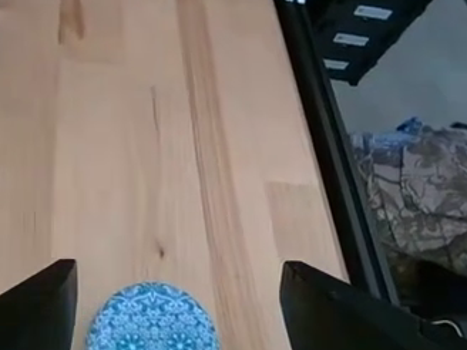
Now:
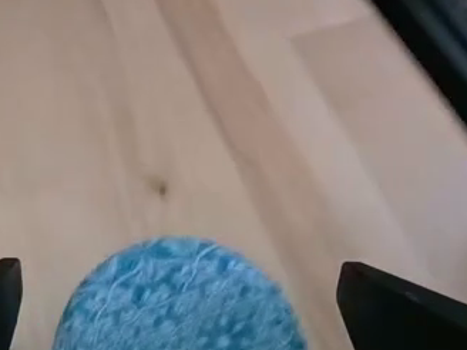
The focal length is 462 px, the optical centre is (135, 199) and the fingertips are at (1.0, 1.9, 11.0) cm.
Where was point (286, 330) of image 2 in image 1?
out of view
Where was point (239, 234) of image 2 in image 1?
[201, 293]
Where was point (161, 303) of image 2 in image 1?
[154, 317]
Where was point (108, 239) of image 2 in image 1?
[122, 271]
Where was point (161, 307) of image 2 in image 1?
[153, 319]
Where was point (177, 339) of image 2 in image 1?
[157, 337]
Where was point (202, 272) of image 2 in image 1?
[179, 308]
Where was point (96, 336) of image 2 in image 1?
[118, 322]
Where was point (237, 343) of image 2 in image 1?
[186, 348]
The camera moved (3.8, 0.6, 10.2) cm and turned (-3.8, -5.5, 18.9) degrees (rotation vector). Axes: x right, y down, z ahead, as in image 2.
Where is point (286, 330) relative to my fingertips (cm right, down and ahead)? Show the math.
In image 1: out of view, so can't triangulate
Depth by eye ≈ 11.1 cm
Right of the camera = (x − centre x) × depth / focal length = (286 − 135) × 11.1 / 462 = 3.6 cm
Down from the camera = (y − centre y) × depth / focal length = (330 − 199) × 11.1 / 462 = 3.1 cm
From the fingertips = (right, down, depth) − fingertips = (3.6, 3.1, 11.1) − (1.0, 1.9, 11.0) = (2.6, 1.2, 0.1) cm
Between the fingers? maybe
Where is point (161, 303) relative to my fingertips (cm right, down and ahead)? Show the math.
In image 1: (154, 317)
Lens distortion: small
With the camera's turn undone = (154, 317) rotated by (3.8, 5.5, -18.9) degrees = (230, 267)
Shift in x = 230 − 161 = 69 px
Pixels from centre = 230 − 135 = 95 px
Depth = (focal length × move right − pixels from centre × move ahead) / shift = (462 × 3.8 − 95 × 10.2) / 69 = (1755.6 − 969) / 69 = 786.6 / 69 = 11.4 cm
Right of the camera = (x − centre x) × depth / focal length = (161 − 135) × 11.4 / 462 = 0.6 cm
Down from the camera = (y − centre y) × depth / focal length = (303 − 199) × 11.4 / 462 = 2.6 cm
From the fingertips = (right, down, depth) − fingertips = (0.6, 2.6, 11.4) − (1.0, 1.9, 11.0) = (-0.4, 0.7, 0.4) cm
Between the fingers? yes
